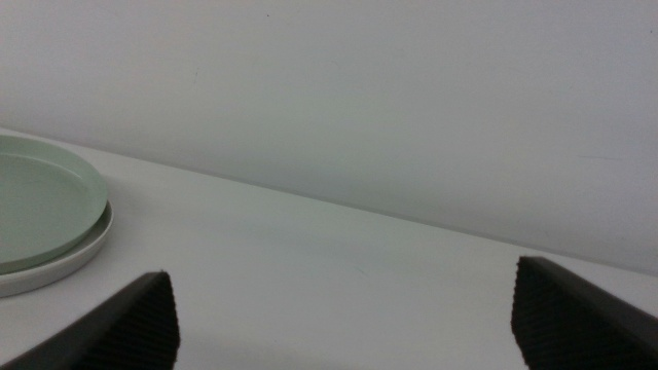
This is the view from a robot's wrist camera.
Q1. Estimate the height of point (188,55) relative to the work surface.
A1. ~12.7 centimeters.

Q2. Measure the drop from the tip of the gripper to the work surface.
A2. ~19.0 centimeters.

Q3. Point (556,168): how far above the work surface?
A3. ~10.4 centimeters.

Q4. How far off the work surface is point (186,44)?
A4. ~13.8 centimeters.

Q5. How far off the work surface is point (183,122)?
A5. ~3.8 centimeters.

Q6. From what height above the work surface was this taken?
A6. ~26.6 centimeters.

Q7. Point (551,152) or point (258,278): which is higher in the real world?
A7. Point (551,152).

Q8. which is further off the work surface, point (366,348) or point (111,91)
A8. Point (111,91).

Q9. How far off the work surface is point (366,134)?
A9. ~8.4 centimeters.

